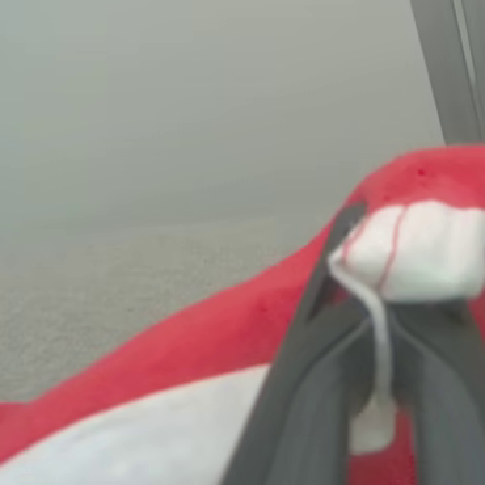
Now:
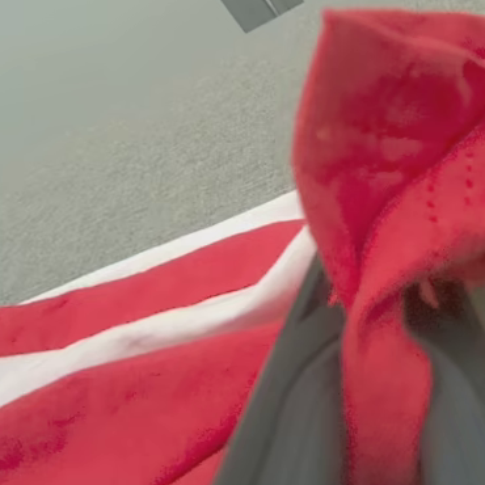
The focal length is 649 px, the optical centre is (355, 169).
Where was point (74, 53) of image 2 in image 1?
[269, 102]
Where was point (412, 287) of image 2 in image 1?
moved
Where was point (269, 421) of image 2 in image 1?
on the gripper
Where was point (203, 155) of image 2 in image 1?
out of view
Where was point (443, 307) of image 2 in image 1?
on the gripper
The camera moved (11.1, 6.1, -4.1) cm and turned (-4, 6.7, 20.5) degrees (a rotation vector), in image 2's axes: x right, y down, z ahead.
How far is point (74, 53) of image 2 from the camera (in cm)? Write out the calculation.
In image 1: (269, 102)
Lens distortion: small
Without the rotation = (269, 102) rotated by (4, -6.7, -20.5) degrees = (164, 104)
Shift in x = 164 - 74 = 90 px
Pixels from centre = 164 - 355 = -191 px
Depth = (focal length × move right - pixels from centre × move ahead) / shift = (649 × 11.1 - (-191) × (-4.1)) / 90 = (7203.9 - 783.1) / 90 = 6420.8 / 90 = 71.3 cm
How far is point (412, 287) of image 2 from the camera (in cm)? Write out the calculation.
In image 1: it moved, so can't triangulate
Estimated depth ≈ 8.5 cm
